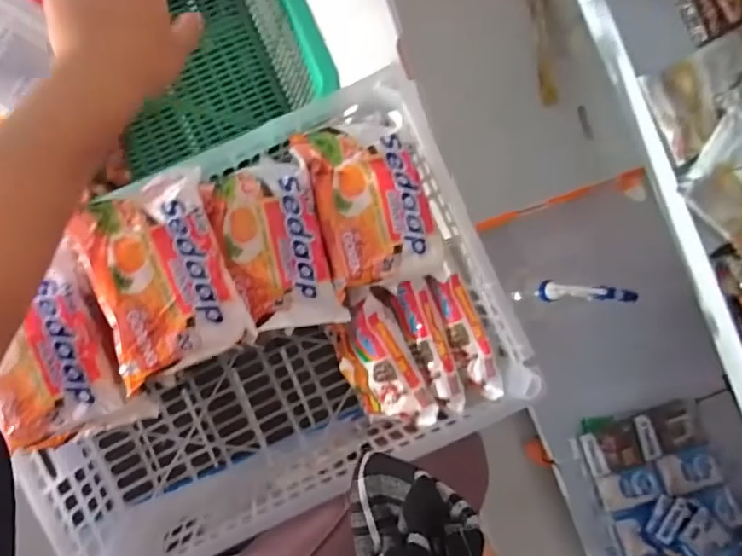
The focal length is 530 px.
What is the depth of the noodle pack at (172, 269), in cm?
41.6
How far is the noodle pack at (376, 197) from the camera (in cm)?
45.5
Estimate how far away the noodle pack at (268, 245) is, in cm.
45.1
